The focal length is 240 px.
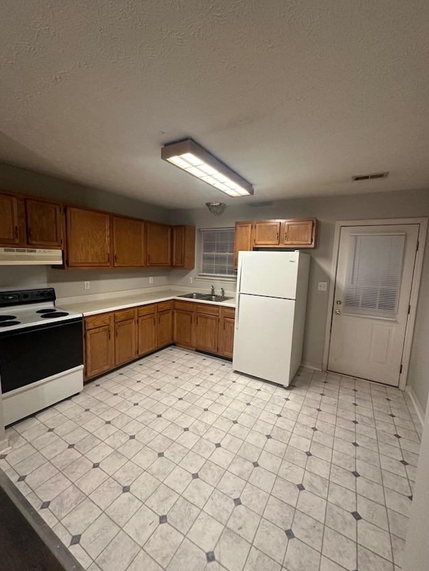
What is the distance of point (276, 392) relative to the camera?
9.61ft

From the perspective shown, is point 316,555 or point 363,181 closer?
point 316,555

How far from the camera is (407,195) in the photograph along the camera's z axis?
2836mm

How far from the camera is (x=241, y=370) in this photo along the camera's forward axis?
3312 millimetres

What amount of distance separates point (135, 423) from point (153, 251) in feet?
8.58

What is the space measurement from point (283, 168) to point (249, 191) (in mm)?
567

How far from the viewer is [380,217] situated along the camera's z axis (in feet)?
9.84

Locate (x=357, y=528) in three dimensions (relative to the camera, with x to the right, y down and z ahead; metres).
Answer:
(0.88, 1.50, 1.48)

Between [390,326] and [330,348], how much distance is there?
79cm

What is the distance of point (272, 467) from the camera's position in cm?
187

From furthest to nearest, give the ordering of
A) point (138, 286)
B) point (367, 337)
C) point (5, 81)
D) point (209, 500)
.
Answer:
1. point (138, 286)
2. point (367, 337)
3. point (209, 500)
4. point (5, 81)

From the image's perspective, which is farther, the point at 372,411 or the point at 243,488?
the point at 372,411

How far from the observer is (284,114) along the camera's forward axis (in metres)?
1.44

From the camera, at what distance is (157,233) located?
4106mm

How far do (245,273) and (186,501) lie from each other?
2.30 metres

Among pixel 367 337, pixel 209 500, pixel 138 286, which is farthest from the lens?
pixel 138 286

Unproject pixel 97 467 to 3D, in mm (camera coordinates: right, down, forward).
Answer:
(-884, 1377, 1808)

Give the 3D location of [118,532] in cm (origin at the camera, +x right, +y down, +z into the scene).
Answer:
(-56, 144, 140)

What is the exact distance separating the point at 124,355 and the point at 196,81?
10.3ft

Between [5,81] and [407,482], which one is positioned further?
[407,482]

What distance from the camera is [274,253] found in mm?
2927

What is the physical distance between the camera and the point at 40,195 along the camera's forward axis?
2753mm

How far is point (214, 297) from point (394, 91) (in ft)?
11.1
